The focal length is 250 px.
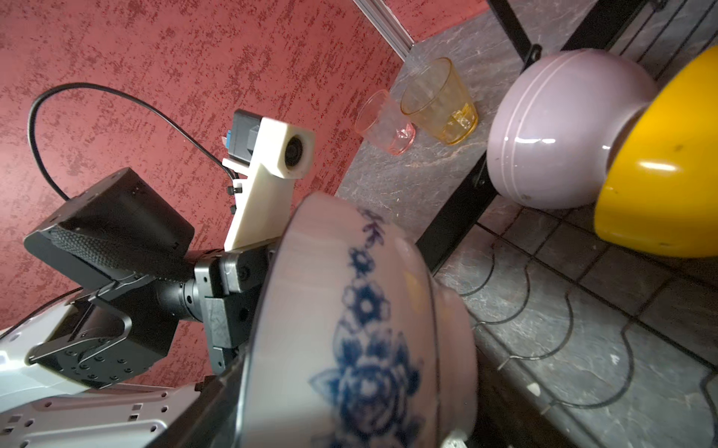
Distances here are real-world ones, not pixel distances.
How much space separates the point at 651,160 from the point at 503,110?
8.8 centimetres

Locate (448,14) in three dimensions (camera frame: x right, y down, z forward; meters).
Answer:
(0.201, -0.409, 0.540)

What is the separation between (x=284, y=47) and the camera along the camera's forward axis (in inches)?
22.03

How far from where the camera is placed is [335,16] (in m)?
0.591

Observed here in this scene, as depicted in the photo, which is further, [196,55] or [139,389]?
[196,55]

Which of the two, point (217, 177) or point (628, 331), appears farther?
point (217, 177)

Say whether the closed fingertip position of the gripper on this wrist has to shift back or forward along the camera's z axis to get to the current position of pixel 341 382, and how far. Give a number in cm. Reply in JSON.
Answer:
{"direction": "back", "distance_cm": 3.9}

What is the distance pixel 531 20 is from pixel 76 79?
0.737m

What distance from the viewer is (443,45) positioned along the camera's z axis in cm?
52.7

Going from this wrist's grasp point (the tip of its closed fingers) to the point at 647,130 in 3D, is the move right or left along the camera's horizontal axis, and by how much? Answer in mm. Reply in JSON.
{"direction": "right", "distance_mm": 144}

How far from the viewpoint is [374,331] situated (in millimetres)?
60

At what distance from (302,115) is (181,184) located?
11.88 inches

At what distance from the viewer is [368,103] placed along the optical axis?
0.473m

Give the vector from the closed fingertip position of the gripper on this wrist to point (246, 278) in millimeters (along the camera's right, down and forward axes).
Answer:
(-60, -19, 47)

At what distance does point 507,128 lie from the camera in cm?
18.3

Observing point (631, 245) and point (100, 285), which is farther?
point (100, 285)

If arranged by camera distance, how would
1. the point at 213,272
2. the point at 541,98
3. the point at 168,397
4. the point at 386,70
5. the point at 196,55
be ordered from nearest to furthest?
the point at 213,272 → the point at 541,98 → the point at 168,397 → the point at 196,55 → the point at 386,70

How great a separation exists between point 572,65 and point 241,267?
237mm

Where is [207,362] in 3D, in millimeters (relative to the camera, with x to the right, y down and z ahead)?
(-384, 353, 656)

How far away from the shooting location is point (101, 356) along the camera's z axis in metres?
0.180

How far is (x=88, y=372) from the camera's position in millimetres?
184

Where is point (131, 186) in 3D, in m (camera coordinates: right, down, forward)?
(-0.142, -0.019, 0.159)

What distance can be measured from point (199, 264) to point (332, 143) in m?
0.562

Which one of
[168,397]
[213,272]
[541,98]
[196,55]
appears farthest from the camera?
[196,55]

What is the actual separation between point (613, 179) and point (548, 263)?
11.7 cm

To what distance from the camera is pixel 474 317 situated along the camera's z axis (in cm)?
25.9

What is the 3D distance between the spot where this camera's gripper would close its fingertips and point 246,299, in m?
0.083
